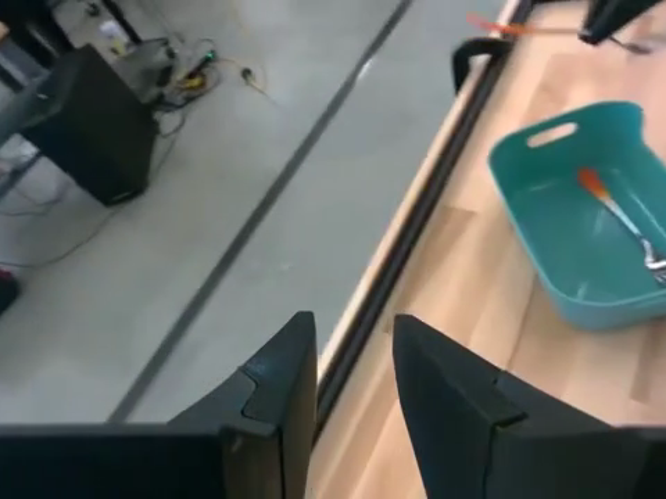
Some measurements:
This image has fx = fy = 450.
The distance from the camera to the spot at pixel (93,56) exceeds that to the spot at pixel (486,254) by 5.8 ft.
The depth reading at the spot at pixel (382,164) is 6.1 ft.
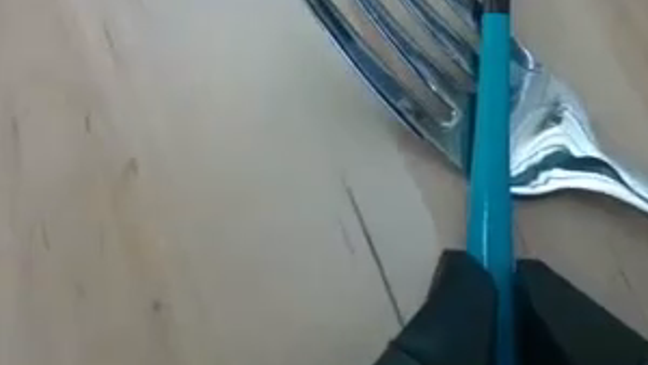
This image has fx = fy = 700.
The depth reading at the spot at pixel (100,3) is 0.4 ft.
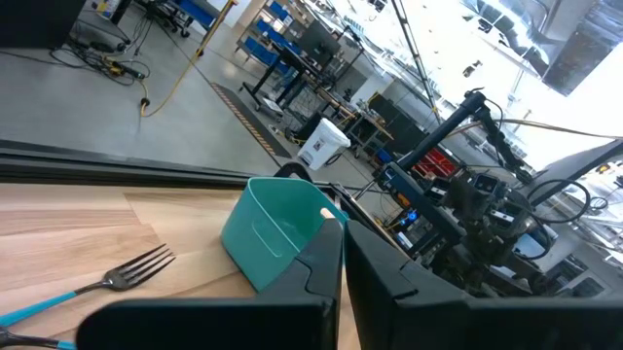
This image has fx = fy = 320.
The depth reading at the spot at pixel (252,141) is 11.6 ft.
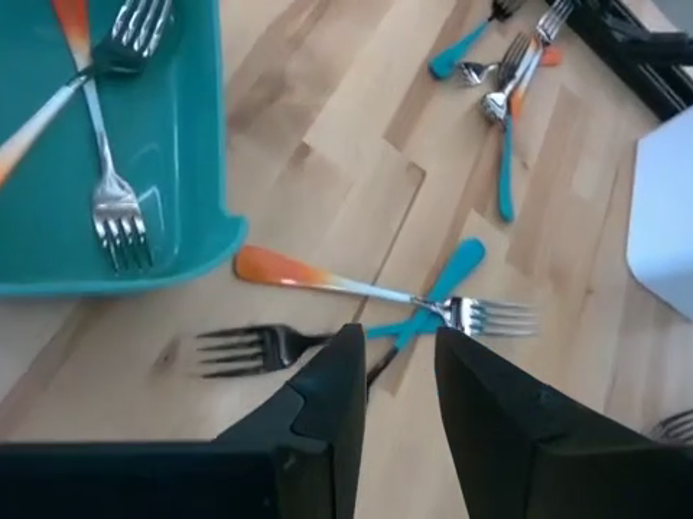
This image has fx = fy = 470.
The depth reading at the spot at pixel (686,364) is 1.4 ft.
